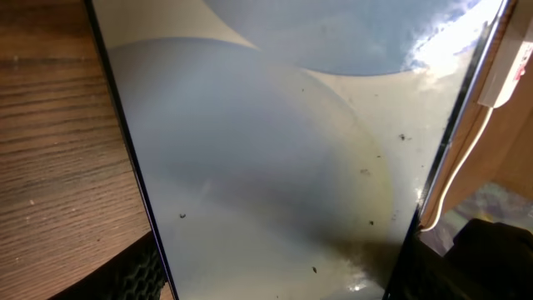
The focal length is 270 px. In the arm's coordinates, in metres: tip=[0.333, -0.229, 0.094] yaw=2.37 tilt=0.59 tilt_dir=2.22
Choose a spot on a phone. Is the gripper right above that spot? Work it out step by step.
Phone: pixel (289, 99)
Going straight down, the gripper lands at: (264, 246)
Error right in the image ~ 0.001 m
Error up in the image ~ 0.057 m
Image right, in the arm's axes = (cos(yaw), sin(yaw)) = (cos(2.37), sin(2.37)) = (-0.717, 0.697)
Image up, in the arm's axes = (-sin(yaw), cos(yaw)) = (-0.697, -0.717)
Move = error right * image right + error up * image up = 0.001 * (-0.717, 0.697) + 0.057 * (-0.697, -0.717) = (-0.040, -0.040) m
Target = tip + move = (0.333, -0.229) + (-0.040, -0.040) = (0.293, -0.269) m
Distance to move = sqrt((-0.040)**2 + (-0.040)**2) = 0.057 m
Lined up (within 0.02 m)? 0.057 >= 0.02, so no
